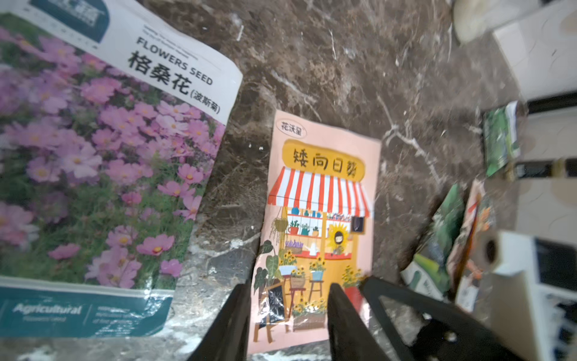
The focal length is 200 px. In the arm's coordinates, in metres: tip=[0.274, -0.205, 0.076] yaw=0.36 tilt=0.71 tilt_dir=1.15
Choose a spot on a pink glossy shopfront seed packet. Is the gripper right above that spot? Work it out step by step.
Pink glossy shopfront seed packet: pixel (315, 218)
Where the gripper would land: (241, 254)
Gap right in the picture ~ 0.065 m
Gap up in the picture ~ 0.019 m
Picture right, in the arm's axes = (cos(yaw), sin(yaw)) = (cos(0.36), sin(0.36)) = (0.936, 0.352)
Picture up, in the arm's axes = (-sin(yaw), cos(yaw)) = (-0.352, 0.936)
Move = gap right * picture right + gap up * picture up = 0.065 * (0.936, 0.352) + 0.019 * (-0.352, 0.936) = (0.054, 0.041) m
Goal = tip + move = (0.274, -0.205) + (0.054, 0.041) = (0.328, -0.164) m
Distance to move = sqrt(0.054**2 + 0.041**2) = 0.068 m
Lined up (within 0.02 m)? 0.068 >= 0.02, so no
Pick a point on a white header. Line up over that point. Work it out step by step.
White header: pixel (180, 57)
Where the gripper would land: (241, 254)
Gap right in the picture ~ -0.041 m
Gap up in the picture ~ 0.120 m
Picture right, in the arm's axes = (cos(yaw), sin(yaw)) = (cos(0.36), sin(0.36)) = (0.936, 0.352)
Picture up, in the arm's axes = (-sin(yaw), cos(yaw)) = (-0.352, 0.936)
Move = gap right * picture right + gap up * picture up = -0.041 * (0.936, 0.352) + 0.120 * (-0.352, 0.936) = (-0.081, 0.098) m
Goal = tip + move = (0.274, -0.205) + (-0.081, 0.098) = (0.193, -0.107) m
Distance to move = sqrt((-0.081)**2 + 0.098**2) = 0.127 m
Lined up already (within 0.02 m)? 0.127 >= 0.02, so no
